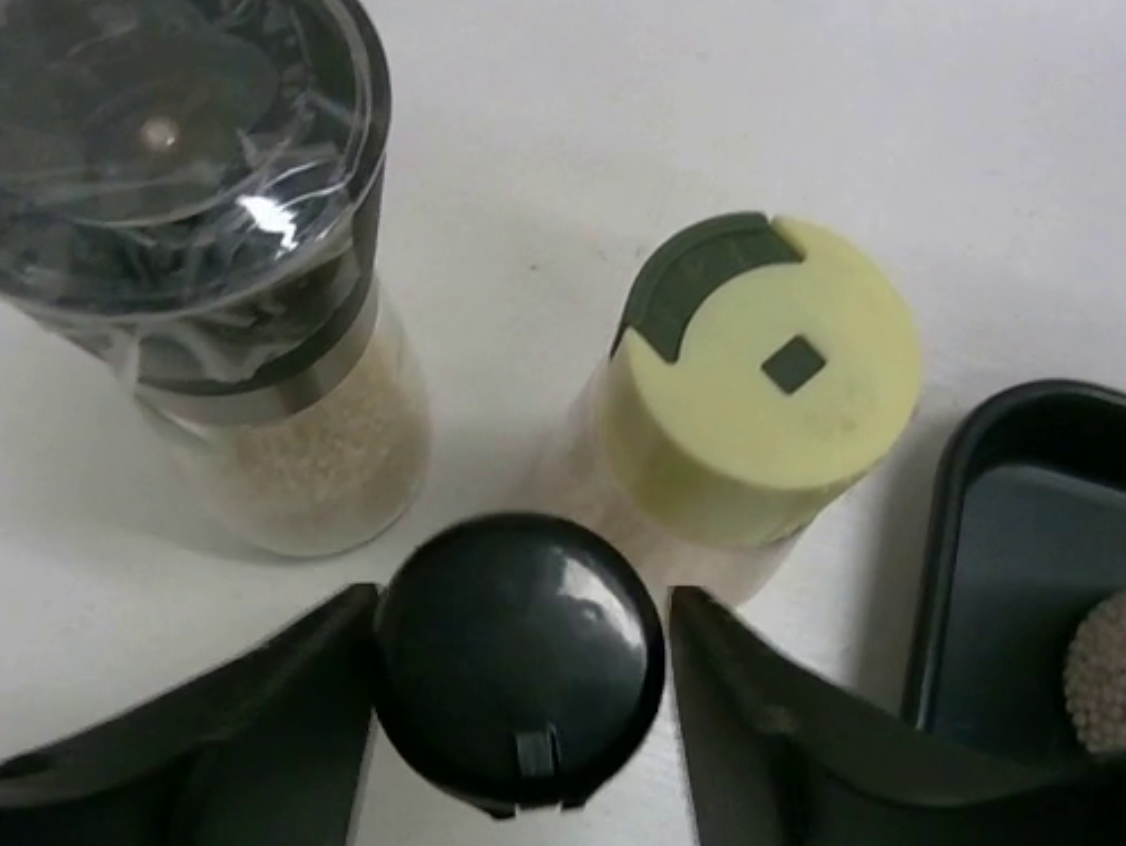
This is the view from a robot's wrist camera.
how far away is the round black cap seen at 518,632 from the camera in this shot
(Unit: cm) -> About 12.1cm from the camera.
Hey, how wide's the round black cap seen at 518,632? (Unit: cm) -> Best guess: 3.9cm.
